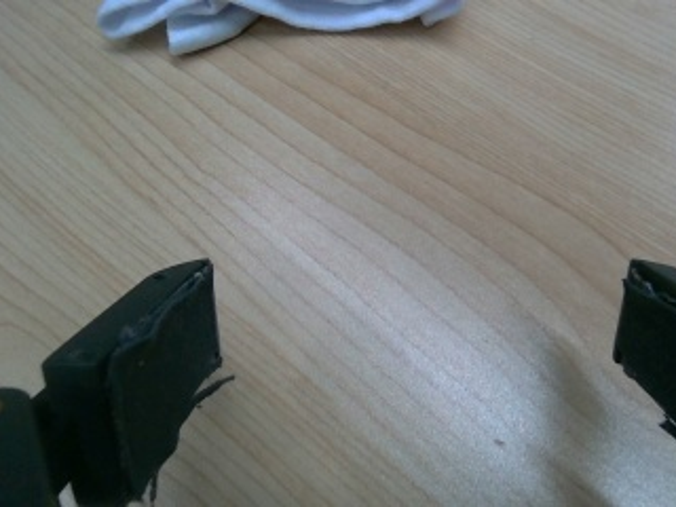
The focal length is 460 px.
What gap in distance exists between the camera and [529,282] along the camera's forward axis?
12.3 cm

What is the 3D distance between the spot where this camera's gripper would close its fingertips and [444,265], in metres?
0.022

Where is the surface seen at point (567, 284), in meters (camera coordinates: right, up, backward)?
(0.063, -0.008, -0.121)

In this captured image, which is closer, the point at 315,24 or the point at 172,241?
the point at 172,241

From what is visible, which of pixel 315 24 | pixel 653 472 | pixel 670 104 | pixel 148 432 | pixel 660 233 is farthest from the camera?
pixel 315 24

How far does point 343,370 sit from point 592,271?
0.074 meters

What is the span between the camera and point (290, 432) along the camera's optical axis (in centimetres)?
11.3

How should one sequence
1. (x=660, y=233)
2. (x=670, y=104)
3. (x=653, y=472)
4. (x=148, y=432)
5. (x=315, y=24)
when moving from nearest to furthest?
(x=148, y=432), (x=653, y=472), (x=660, y=233), (x=670, y=104), (x=315, y=24)

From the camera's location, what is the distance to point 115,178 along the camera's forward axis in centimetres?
15.9

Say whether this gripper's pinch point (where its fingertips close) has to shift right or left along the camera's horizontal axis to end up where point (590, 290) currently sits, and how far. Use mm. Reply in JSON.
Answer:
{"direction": "right", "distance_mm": 51}

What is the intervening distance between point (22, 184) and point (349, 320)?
0.123 m

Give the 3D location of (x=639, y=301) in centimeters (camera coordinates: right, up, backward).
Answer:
(5.4, -0.9, -7.8)

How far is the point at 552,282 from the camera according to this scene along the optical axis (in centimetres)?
12.2

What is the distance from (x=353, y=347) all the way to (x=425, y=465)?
0.110 feet

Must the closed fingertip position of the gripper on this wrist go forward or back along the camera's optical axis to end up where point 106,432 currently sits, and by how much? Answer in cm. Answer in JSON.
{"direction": "back", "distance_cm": 4.9}

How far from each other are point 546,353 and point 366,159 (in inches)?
3.17

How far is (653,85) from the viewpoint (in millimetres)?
151

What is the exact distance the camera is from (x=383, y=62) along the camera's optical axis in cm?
17.1

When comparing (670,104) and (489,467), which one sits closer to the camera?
(489,467)

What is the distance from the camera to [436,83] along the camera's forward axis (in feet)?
0.536

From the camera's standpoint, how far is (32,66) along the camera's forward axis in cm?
19.4

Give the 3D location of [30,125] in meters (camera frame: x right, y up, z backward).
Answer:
(-0.112, 0.047, -0.177)

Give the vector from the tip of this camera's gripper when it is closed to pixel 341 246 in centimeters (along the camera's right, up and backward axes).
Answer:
(-1.7, 0.9, -2.5)

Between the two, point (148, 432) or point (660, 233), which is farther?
point (660, 233)

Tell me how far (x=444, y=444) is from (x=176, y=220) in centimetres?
10.2

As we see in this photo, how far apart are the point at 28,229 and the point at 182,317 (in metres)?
0.105

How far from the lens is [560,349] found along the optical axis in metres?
0.113
